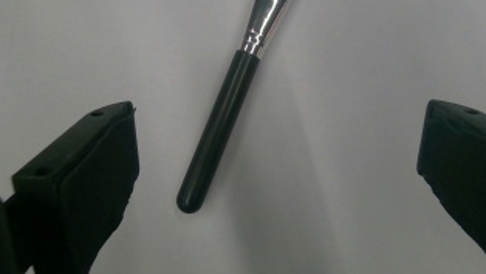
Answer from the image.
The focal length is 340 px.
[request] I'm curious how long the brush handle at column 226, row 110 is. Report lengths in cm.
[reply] 7.4 cm
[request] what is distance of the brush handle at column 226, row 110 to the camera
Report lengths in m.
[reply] 0.150 m
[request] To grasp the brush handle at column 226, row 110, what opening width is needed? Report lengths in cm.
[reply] 1.1 cm
